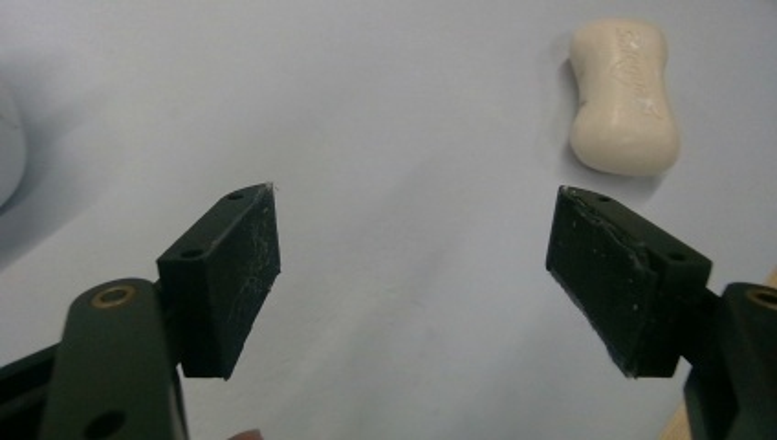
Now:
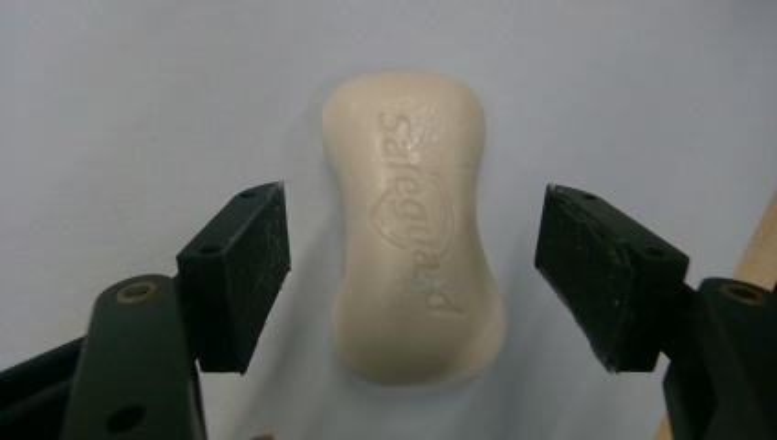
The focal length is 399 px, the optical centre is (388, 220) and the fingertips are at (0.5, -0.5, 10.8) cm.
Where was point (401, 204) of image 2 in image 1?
[627, 67]
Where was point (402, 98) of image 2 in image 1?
[628, 24]
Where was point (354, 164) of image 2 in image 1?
[598, 50]
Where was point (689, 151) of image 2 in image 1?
out of view
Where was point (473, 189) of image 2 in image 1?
[663, 67]
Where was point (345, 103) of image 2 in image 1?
[593, 25]
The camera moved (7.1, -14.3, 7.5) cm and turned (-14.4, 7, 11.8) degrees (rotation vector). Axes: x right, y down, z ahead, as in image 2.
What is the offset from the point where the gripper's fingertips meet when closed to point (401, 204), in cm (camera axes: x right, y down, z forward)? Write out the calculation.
Match in image 1: (627, 67)
Lens distortion: small
With the camera's turn undone = (627, 67) rotated by (14.4, -7, -11.8) degrees = (547, -96)
Disparity in y = -96 - 204 = -300 px
Pixels from centre = -96 - 220 = -316 px
Depth = (focal length * move down - pixels from centre * move ahead) / disparity = (399 * (-14.3) - (-316) * 7.5) / (-300) = (-5705.7 - (-2370)) / (-300) = -3335.7 / (-300) = 11.1 cm
Right of the camera = (x - centre x) * depth / focal length = (401 - 388) * 11.1 / 399 = 0.4 cm
Down from the camera = (y - centre y) * depth / focal length = (204 - 220) * 11.1 / 399 = -0.4 cm
Offset = (right, down, depth) - fingertips = (0.4, -0.4, 11.1) - (0.5, -0.5, 10.8) = (-0.1, 0.1, 0.3) cm
Would the fingertips close on that exact spot? yes
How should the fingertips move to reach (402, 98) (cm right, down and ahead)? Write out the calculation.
Match in image 1: (628, 24)
Lens distortion: small
With the camera's turn undone = (628, 24) rotated by (14.4, -7, -11.8) degrees = (544, -152)
Disparity in y = -152 - 98 = -250 px
Pixels from centre = -152 - 220 = -372 px
Depth = (focal length * move down - pixels from centre * move ahead) / disparity = (399 * (-14.3) - (-372) * 7.5) / (-250) = (-5705.7 - (-2790)) / (-250) = -2915.7 / (-250) = 11.7 cm
Right of the camera = (x - centre x) * depth / focal length = (402 - 388) * 11.7 / 399 = 0.4 cm
Down from the camera = (y - centre y) * depth / focal length = (98 - 220) * 11.7 / 399 = -3.6 cm
Offset = (right, down, depth) - fingertips = (0.4, -3.6, 11.7) - (0.5, -0.5, 10.8) = (-0.1, -3.1, 0.9) cm
Would the fingertips close on that exact spot? no
